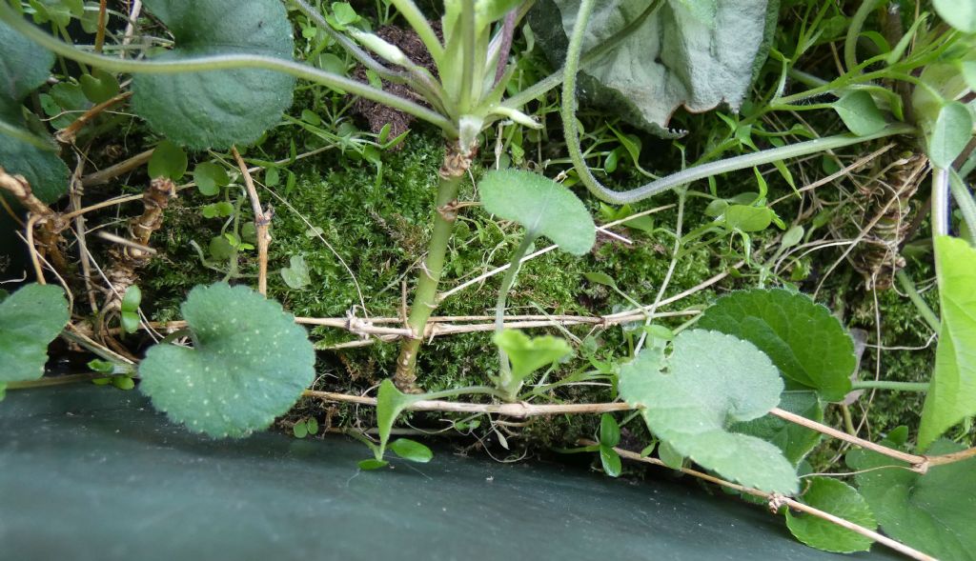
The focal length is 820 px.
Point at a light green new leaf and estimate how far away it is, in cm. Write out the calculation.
Location: (710, 406)
Edges: (644, 350), (797, 486)
Size in the image = √((797 - 644)² + (486 - 350)²) = 205 px
Actual size ≈ 3.7 cm
Distance = focal length · actual size / size in the image = 820 · 3.7 / 205 = 14.8 cm
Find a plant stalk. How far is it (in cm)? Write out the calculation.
Location: (433, 267)
Edges: (403, 391), (456, 144)
Size in the image = √((456 - 403)² + (391 - 144)²) = 253 px
Actual size ≈ 5.3 cm
Distance = focal length · actual size / size in the image = 820 · 5.3 / 253 = 17.2 cm
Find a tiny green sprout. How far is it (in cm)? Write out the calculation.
Location: (536, 221)
Edges: (515, 398), (538, 173)
Size in the image = √((538 - 515)² + (398 - 173)²) = 226 px
Actual size ≈ 4.4 cm
Distance = focal length · actual size / size in the image = 820 · 4.4 / 226 = 16.0 cm
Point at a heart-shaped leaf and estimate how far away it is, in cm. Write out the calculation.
Location: (231, 363)
Edges: (152, 398), (305, 331)
Size in the image = √((305 - 152)² + (398 - 331)²) = 167 px
Actual size ≈ 2.9 cm
Distance = focal length · actual size / size in the image = 820 · 2.9 / 167 = 14.2 cm
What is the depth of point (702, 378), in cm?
15.6
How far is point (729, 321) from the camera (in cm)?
18.0
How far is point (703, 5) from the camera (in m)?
0.17
